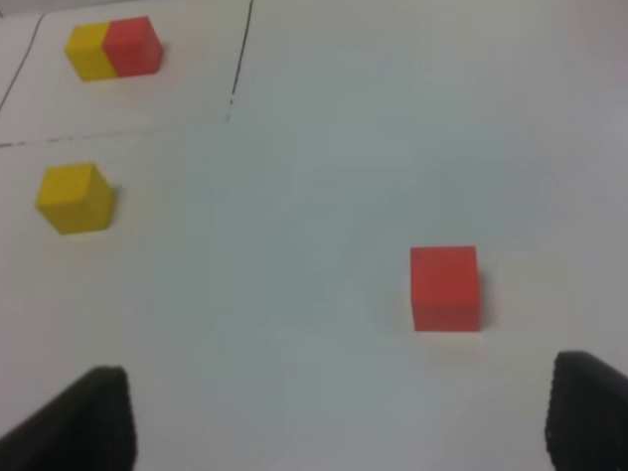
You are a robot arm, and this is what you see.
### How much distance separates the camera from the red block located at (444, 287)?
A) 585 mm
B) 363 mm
B

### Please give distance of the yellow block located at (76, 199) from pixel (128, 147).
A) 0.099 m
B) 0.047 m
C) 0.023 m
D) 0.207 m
A

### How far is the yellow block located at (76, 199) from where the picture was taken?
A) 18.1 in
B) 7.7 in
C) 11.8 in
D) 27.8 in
A

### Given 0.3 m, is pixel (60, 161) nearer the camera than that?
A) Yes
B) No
B

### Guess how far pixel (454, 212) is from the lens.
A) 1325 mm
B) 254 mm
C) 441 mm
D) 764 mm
C

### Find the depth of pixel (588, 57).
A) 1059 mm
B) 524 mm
B

